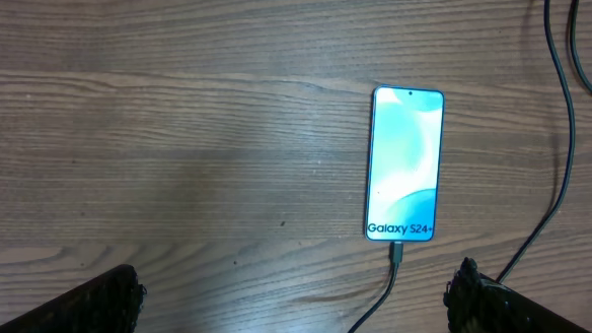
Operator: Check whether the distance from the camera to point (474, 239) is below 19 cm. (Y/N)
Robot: N
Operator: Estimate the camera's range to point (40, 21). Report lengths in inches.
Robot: 11.6
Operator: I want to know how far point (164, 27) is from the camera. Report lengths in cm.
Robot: 30.8
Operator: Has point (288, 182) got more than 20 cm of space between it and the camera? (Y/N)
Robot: Y
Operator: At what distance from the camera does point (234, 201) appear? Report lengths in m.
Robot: 0.327
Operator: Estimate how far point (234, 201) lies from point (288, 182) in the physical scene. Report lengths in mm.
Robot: 56
